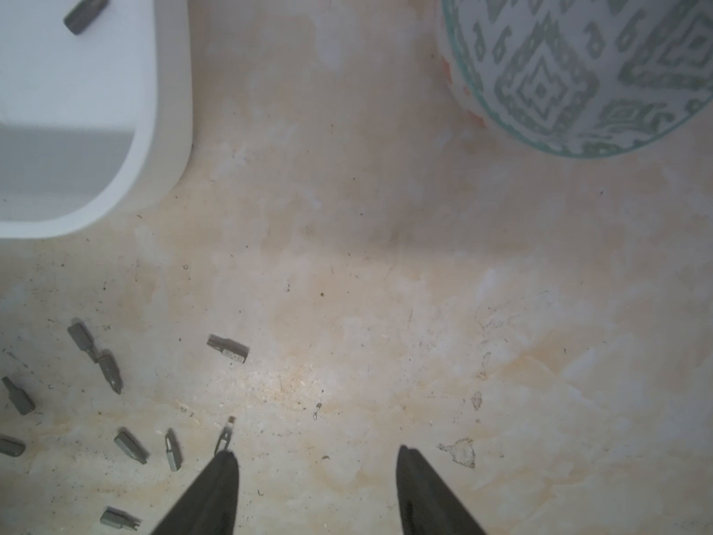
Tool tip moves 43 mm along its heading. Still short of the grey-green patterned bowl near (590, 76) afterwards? Yes.
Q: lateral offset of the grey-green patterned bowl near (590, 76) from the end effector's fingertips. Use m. 0.13 to the right
